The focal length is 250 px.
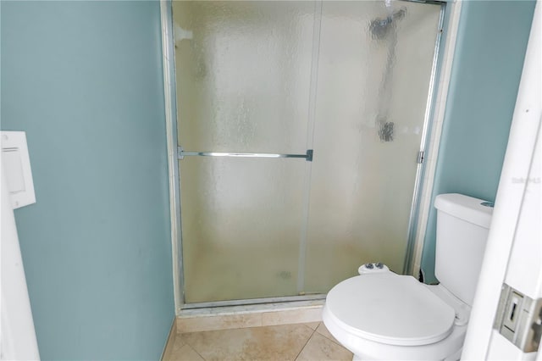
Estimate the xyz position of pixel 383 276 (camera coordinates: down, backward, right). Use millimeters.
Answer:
(462, -1183, 540)

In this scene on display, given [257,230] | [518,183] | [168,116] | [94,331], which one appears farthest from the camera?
[257,230]

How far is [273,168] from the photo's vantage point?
4.72 feet

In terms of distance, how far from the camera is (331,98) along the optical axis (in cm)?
140

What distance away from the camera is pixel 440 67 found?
1.43 metres

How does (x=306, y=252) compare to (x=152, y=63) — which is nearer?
(x=152, y=63)

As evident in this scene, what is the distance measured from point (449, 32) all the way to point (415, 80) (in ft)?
0.96

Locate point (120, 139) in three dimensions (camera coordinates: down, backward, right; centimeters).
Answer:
(-12, -74, -46)

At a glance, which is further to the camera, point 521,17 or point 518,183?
point 521,17

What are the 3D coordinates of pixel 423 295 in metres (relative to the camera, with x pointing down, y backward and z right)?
(0.50, -1.06, 0.66)

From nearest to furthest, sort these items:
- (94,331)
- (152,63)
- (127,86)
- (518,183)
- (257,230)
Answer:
(518,183), (94,331), (127,86), (152,63), (257,230)

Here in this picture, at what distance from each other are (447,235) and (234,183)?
43.2 inches

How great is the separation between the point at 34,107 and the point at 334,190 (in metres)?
1.36

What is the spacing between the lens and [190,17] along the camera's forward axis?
49.1 inches

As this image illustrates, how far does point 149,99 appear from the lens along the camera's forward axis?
1.00 metres

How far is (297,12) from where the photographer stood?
1.30m

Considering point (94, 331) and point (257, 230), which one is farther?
point (257, 230)

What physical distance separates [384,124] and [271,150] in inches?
27.5

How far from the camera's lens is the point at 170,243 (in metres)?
1.37

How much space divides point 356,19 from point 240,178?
3.57 feet

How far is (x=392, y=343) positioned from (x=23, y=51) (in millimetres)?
1219

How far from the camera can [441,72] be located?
143 centimetres

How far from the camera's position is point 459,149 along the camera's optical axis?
1.35 metres
